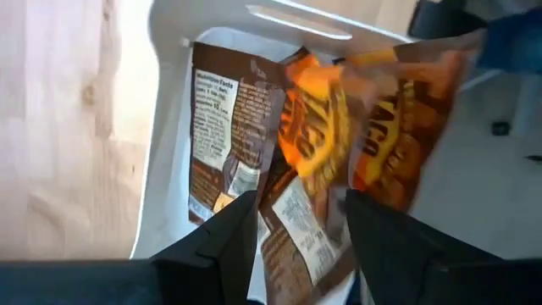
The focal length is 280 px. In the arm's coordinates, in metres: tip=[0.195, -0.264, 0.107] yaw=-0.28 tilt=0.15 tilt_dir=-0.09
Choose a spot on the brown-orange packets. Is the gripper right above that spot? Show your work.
Brown-orange packets: at (322, 143)
Going straight down, the gripper lands at: (282, 168)
Error right in the image ≈ 0.017 m
Error up in the image ≈ 0.017 m
Image right, in the arm's axes = (cos(yaw), sin(yaw)) = (cos(-0.28), sin(-0.28)) = (0.961, -0.276)
Image up, in the arm's axes = (-sin(yaw), cos(yaw)) = (0.276, 0.961)
Move = error right × image right + error up × image up = 0.017 × (0.961, -0.276) + 0.017 × (0.276, 0.961) = (0.021, 0.012) m
New position = tip + move = (0.195, -0.264) + (0.021, 0.012) = (0.216, -0.252) m
Length of the move = √(0.021² + 0.012²) = 0.024 m
Lined up (within 0.02 m)? 0.024 ≥ 0.02, so no
